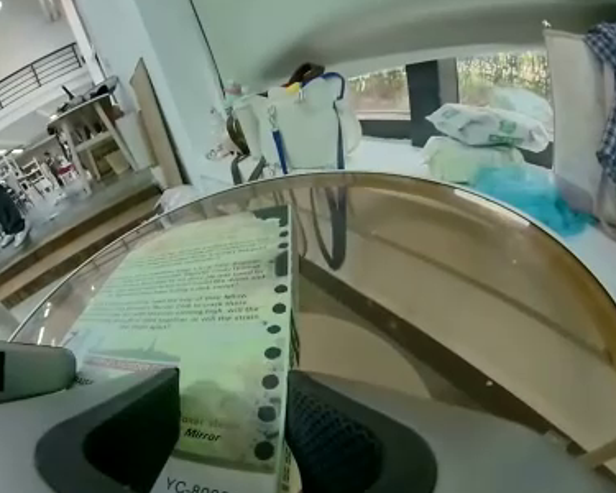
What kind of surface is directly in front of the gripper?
A round glass tabletop

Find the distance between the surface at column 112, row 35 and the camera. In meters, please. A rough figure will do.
Somewhere near 1.09 m.

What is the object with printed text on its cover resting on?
The book is resting on a round glass tabletop.

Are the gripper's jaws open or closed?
The gripper is open, with a gap between its jaws.

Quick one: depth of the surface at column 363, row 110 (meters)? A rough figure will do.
Close to 0.74 m.

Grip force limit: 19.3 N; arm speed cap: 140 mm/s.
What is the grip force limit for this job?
The grip force limit is 19.3 N.

